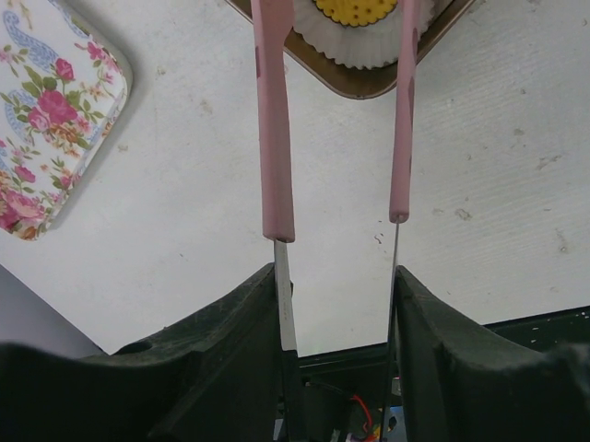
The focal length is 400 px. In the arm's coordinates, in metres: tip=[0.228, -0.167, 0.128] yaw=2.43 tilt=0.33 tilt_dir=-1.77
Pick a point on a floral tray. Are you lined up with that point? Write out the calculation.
Floral tray: at (44, 73)
Where the gripper would land: (376, 145)
Error right in the picture ≈ -0.213 m
Error up in the picture ≈ 0.037 m
Picture right, in the arm's axes = (cos(yaw), sin(yaw)) = (cos(2.43), sin(2.43)) = (-0.757, 0.653)
Picture up, in the arm's axes = (-sin(yaw), cos(yaw)) = (-0.653, -0.757)
Move = error right × picture right + error up × picture up = -0.213 × (-0.757, 0.653) + 0.037 × (-0.653, -0.757) = (0.137, -0.167) m
New position = tip + move = (0.228, -0.167) + (0.137, -0.167) = (0.365, -0.334) m
Length of the move = √(0.137² + (-0.167)²) = 0.216 m
Lined up (within 0.02 m)? 0.216 ≥ 0.02, so no
